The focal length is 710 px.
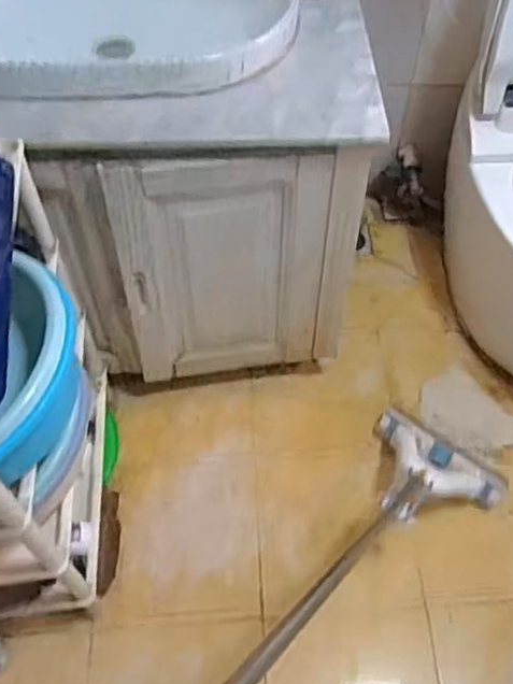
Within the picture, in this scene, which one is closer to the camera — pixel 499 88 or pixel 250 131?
pixel 250 131

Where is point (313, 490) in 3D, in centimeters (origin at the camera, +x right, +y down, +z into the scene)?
(11.4, 29.4, 142.7)

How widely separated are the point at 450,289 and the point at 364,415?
1.416 ft

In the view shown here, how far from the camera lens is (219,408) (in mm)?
1565

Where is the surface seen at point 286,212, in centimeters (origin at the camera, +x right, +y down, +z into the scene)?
(4.9, -20.9, 113.5)

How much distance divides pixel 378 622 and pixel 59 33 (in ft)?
3.86

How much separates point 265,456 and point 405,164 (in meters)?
0.83

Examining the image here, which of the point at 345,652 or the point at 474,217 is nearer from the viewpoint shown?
the point at 345,652

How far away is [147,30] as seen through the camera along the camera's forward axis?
1234mm

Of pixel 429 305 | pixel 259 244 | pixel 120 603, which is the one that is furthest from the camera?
pixel 429 305

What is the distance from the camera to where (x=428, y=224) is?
6.005ft

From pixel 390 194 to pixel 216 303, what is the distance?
73.5 cm

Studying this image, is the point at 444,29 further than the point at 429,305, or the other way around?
the point at 429,305

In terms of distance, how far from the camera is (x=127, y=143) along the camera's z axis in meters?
0.98

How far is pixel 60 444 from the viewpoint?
0.96 m

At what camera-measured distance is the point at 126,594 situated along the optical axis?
134.6 centimetres

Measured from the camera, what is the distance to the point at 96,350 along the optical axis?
1.40 m

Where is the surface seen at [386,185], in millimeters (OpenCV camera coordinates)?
(339, -408, 1814)

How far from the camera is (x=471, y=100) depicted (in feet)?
4.57

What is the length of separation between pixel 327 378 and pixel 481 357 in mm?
376

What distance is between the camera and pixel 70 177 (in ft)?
3.37

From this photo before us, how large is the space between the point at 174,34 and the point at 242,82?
0.29 m

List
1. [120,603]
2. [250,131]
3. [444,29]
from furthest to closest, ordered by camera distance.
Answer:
1. [444,29]
2. [120,603]
3. [250,131]
